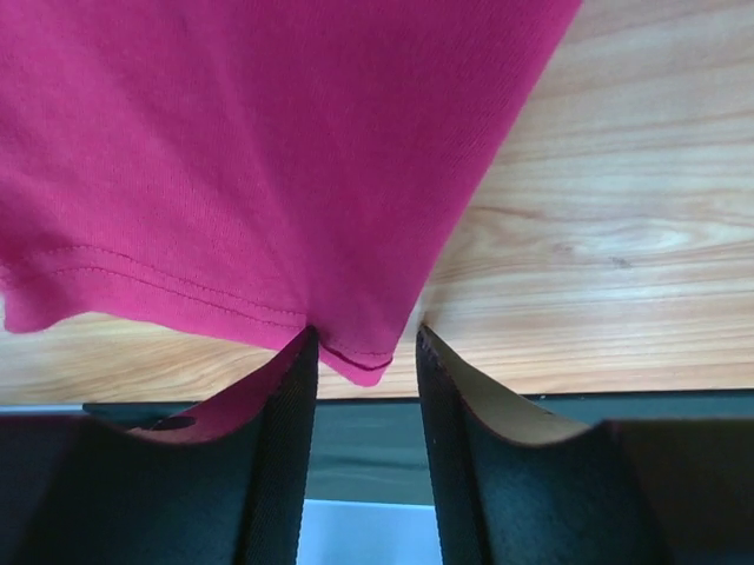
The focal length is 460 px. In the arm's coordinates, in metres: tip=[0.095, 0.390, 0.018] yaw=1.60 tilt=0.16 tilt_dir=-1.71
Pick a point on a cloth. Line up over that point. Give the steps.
Cloth: at (250, 171)
Going straight down, the gripper lands at: (368, 342)
Gap right in the picture ≈ -0.027 m
Gap up in the picture ≈ 0.063 m
Picture right, in the arm's axes = (cos(yaw), sin(yaw)) = (cos(1.60), sin(1.60)) = (-0.029, 1.000)
Picture up, in the arm's axes = (-sin(yaw), cos(yaw)) = (-1.000, -0.029)
Move = gap right × picture right + gap up × picture up = -0.027 × (-0.029, 1.000) + 0.063 × (-1.000, -0.029) = (-0.062, -0.029) m
Goal = tip + move = (0.095, 0.390) + (-0.062, -0.029) = (0.033, 0.361) m
Length of the move = √((-0.062)² + (-0.029)²) = 0.068 m
Lined up to begin with (within 0.02 m)? 0.068 ≥ 0.02, so no
